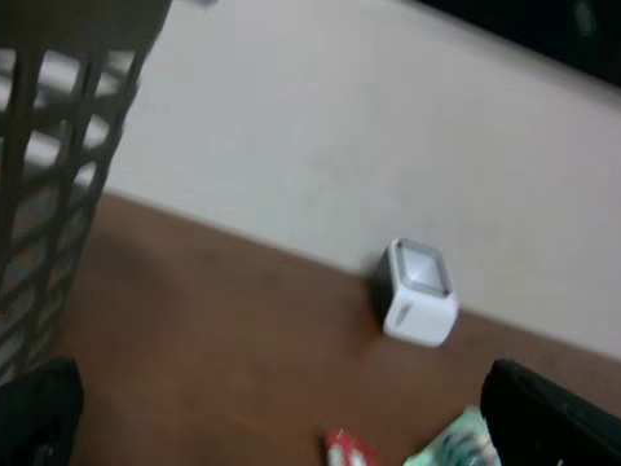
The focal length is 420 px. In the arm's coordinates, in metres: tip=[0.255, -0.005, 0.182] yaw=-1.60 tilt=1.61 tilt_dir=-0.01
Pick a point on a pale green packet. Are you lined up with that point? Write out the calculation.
Pale green packet: at (462, 447)
Going straight down, the gripper lands: below the picture
Gap right in the picture ≈ 0.215 m
Gap up in the picture ≈ 0.165 m
Picture right, in the arm's axes = (cos(yaw), sin(yaw)) = (cos(-1.60), sin(-1.60)) = (-0.029, -1.000)
Picture up, in the arm's axes = (-sin(yaw), cos(yaw)) = (1.000, -0.029)
Move = gap right × picture right + gap up × picture up = 0.215 × (-0.029, -1.000) + 0.165 × (1.000, -0.029) = (0.159, -0.220) m
New position = tip + move = (0.255, -0.005) + (0.159, -0.220) = (0.414, -0.225) m
Length of the move = √(0.159² + (-0.220)²) = 0.271 m
Lined up (within 0.02 m)? 0.271 ≥ 0.02, so no
